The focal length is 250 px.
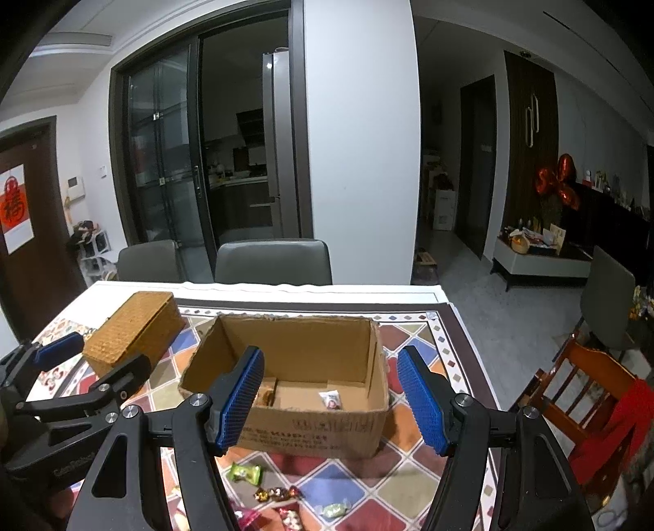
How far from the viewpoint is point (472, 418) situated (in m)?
0.061

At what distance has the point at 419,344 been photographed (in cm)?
48.6

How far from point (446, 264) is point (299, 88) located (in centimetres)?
209.3

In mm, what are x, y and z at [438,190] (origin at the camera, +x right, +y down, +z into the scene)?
(1451, -1215, 3017)

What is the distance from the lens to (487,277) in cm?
214.2

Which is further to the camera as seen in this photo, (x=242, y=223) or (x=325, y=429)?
(x=242, y=223)

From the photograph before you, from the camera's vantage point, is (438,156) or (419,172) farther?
(438,156)

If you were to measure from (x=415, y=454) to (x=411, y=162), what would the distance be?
1288 millimetres

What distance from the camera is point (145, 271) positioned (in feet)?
2.736

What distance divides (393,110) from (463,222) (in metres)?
2.383

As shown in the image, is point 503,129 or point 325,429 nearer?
point 325,429

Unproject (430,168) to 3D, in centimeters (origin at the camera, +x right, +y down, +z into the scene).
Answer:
(145.0, -164.7, 321.6)

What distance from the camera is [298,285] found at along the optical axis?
74.0 centimetres

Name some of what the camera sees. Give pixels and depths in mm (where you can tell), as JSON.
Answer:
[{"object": "small white snack packet", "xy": [331, 399], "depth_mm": 366}, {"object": "woven lidded basket", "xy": [133, 329], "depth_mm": 401}, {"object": "wooden chair", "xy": [588, 391]}, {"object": "open cardboard box", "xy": [311, 433], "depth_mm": 237}, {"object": "brown-gold candy", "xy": [277, 493], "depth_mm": 229}]

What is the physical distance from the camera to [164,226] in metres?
1.588

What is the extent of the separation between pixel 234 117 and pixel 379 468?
3870 mm

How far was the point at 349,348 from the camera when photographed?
1.187 ft

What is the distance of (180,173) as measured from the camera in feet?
4.547
